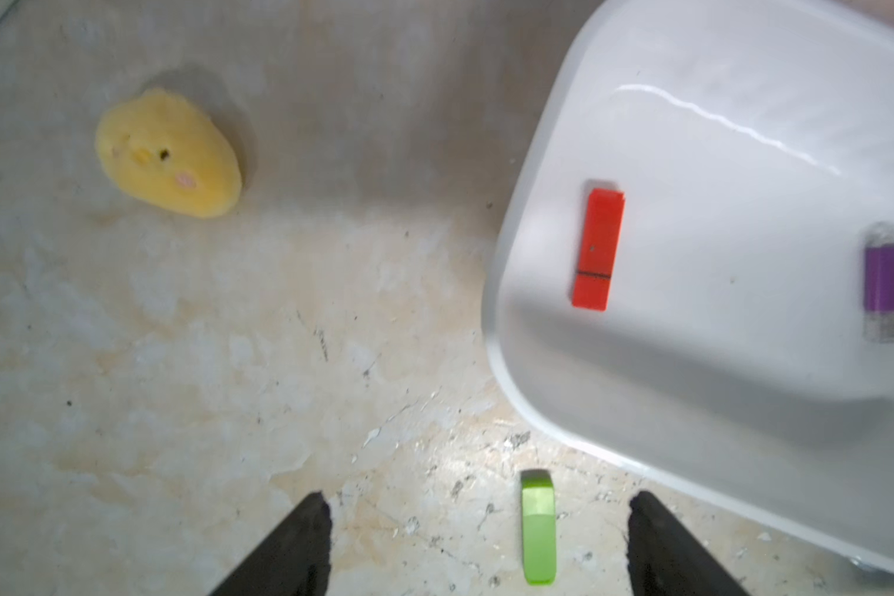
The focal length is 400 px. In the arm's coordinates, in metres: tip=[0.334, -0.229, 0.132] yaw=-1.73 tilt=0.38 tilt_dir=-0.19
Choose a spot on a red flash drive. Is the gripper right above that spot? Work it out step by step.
Red flash drive: at (608, 201)
Spot straight below the gripper: (492, 363)
Error right in the picture ≈ 0.056 m
Error up in the picture ≈ 0.079 m
Picture right, in the arm's axes = (cos(yaw), sin(yaw)) = (cos(-1.73), sin(-1.73)) = (-0.159, -0.987)
Picture up, in the arm's axes = (-sin(yaw), cos(yaw)) = (0.987, -0.159)
Move = error right × picture right + error up × picture up = 0.056 × (-0.159, -0.987) + 0.079 × (0.987, -0.159) = (0.069, -0.068) m
Goal = tip + move = (0.334, -0.229) + (0.069, -0.068) = (0.403, -0.297) m
Distance to move = √(0.069² + (-0.068)²) = 0.097 m
Lined up (within 0.02 m)? 0.097 ≥ 0.02, so no
